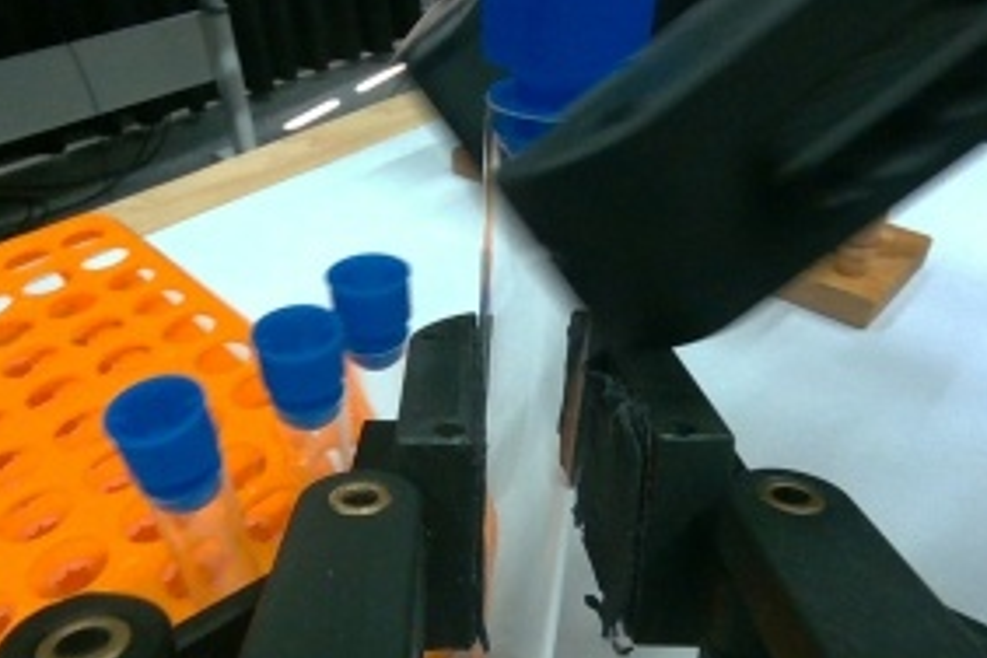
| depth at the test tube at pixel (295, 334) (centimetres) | 13.6 |
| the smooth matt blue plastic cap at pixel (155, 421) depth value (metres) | 0.120 |
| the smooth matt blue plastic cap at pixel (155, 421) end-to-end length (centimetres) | 2.2 |
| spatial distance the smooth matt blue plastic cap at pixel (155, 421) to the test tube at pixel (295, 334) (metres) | 0.028 |
